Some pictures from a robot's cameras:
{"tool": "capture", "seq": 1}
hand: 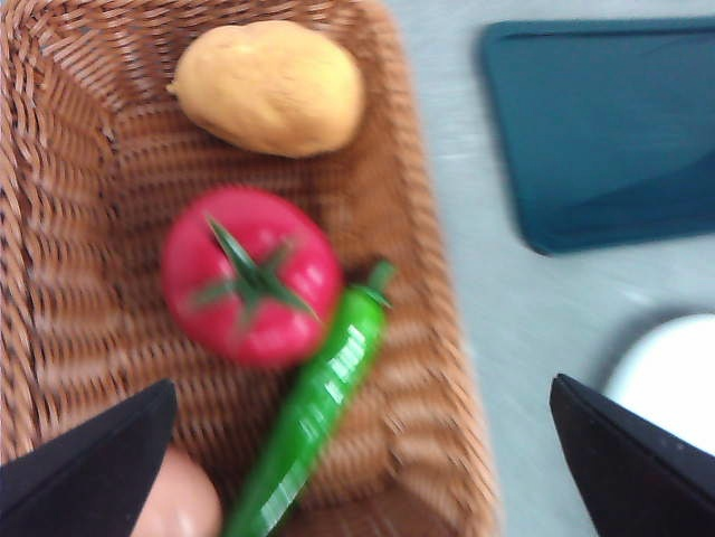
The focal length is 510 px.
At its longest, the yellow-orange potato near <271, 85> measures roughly 9.4 cm.
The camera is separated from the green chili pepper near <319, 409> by 24.5 cm.
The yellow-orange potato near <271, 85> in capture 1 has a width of 6.6 cm.
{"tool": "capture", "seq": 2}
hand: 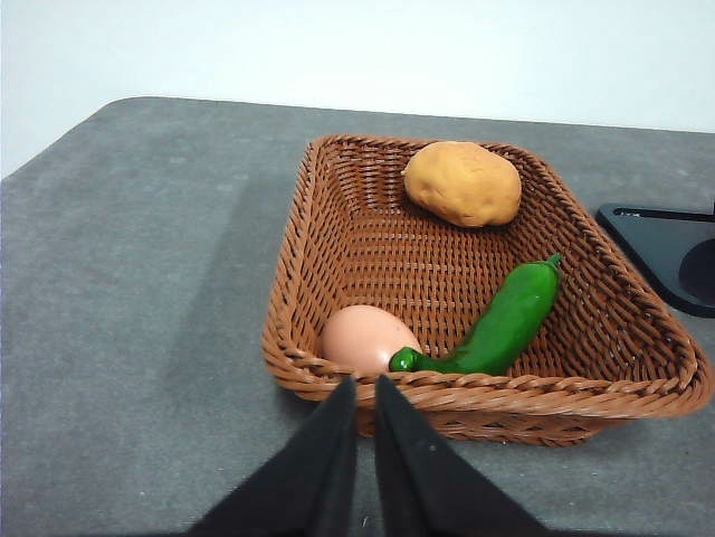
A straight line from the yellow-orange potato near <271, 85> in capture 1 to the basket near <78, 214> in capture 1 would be 11.4 cm long.
